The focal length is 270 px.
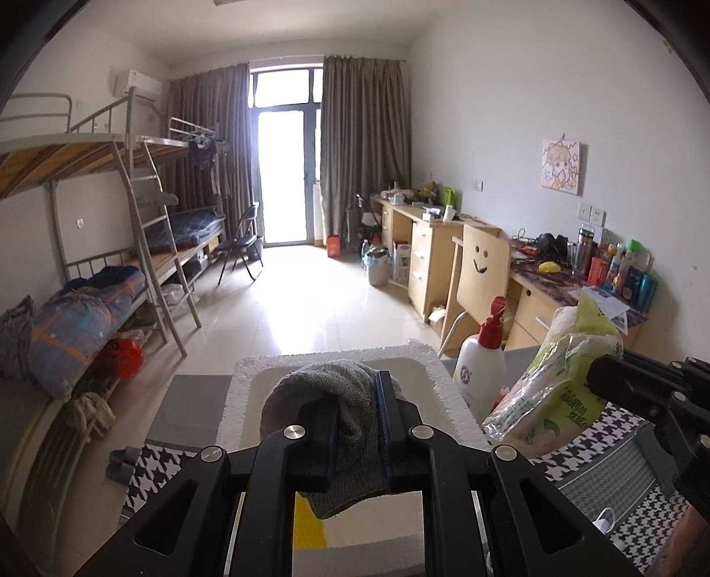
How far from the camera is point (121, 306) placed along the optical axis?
3.603 ft

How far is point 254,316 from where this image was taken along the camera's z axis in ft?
6.793

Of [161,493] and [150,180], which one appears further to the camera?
[150,180]

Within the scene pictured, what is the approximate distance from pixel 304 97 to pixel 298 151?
804mm

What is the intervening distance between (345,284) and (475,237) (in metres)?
1.632

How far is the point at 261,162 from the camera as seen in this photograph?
10.299 ft

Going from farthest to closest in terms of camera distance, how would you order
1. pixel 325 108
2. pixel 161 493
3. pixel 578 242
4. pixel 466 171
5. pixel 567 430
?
pixel 325 108 > pixel 466 171 > pixel 578 242 > pixel 567 430 > pixel 161 493

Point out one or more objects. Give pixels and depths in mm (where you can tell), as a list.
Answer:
- pack (555, 382): 97 mm
- grey sock (356, 410): 97 mm
- white foam box (249, 395): 186 mm
- rolled blue quilt (76, 329)

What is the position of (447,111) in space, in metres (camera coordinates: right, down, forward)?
(0.905, -1.974, 2.095)

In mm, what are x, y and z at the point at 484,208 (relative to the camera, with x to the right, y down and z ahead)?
(1009, -796, 1894)

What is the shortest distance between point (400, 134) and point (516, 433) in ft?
12.623

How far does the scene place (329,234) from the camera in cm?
349.4

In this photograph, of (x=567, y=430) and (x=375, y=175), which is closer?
(x=567, y=430)

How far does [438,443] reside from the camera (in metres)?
0.073

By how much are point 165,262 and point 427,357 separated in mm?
2157

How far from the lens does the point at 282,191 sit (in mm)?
3390

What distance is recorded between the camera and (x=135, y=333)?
1.500 m

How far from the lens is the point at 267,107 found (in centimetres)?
276.4
